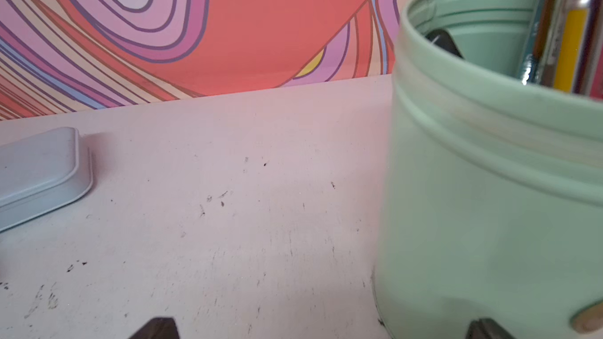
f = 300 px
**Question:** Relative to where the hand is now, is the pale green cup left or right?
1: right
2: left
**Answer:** 1

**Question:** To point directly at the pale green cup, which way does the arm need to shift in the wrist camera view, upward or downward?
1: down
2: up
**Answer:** 2

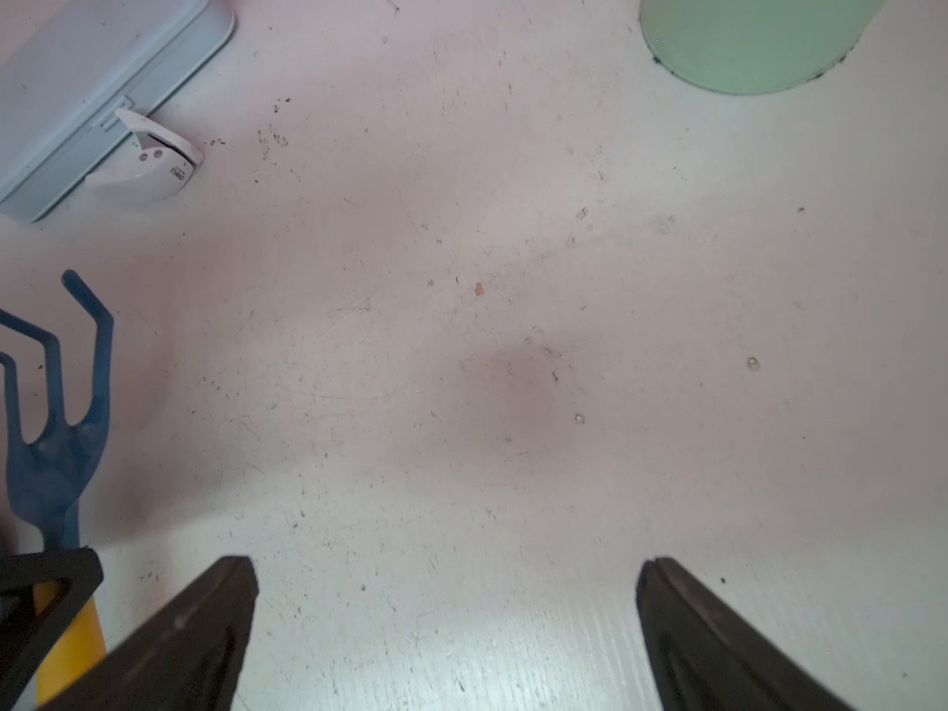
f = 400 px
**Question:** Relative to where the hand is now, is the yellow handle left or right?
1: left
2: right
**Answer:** 1

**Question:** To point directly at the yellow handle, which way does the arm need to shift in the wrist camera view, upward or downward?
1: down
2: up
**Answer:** 1

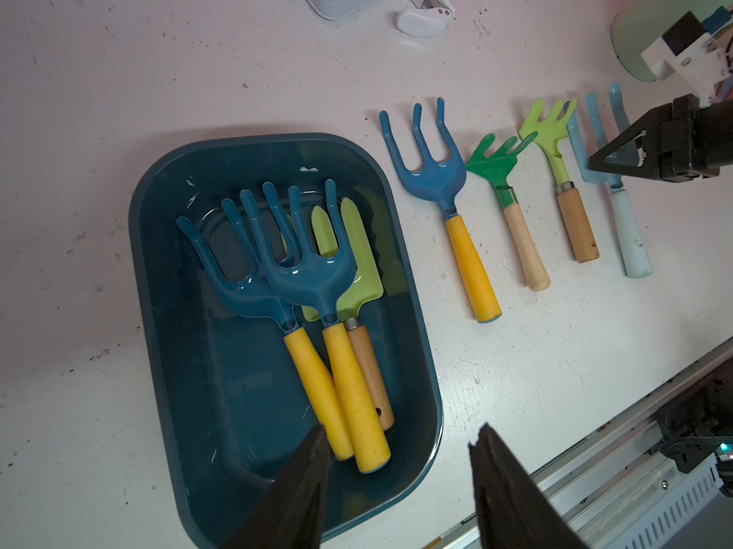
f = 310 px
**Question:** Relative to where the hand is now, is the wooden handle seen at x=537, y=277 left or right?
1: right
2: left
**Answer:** 1

